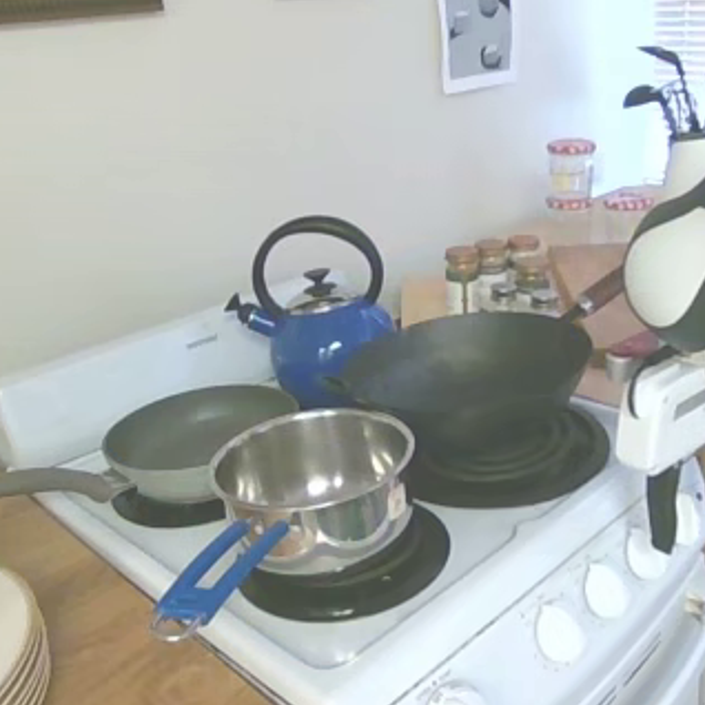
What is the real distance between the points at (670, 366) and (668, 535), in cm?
16.0
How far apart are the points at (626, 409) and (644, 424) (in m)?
0.019
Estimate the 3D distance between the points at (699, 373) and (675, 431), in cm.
5.0
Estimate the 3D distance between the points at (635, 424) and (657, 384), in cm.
3.5
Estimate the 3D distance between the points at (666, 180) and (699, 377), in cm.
15.8
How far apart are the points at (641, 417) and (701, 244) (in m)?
0.181
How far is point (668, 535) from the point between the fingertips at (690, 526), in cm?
4.3
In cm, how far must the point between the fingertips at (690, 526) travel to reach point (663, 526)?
4.7
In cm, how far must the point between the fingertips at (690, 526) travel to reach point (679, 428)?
13.8
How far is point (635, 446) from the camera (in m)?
0.677
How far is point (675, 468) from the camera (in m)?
0.714
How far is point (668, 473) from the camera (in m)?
0.715
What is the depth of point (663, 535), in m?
0.753
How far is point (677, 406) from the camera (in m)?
0.685
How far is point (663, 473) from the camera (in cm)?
72.0
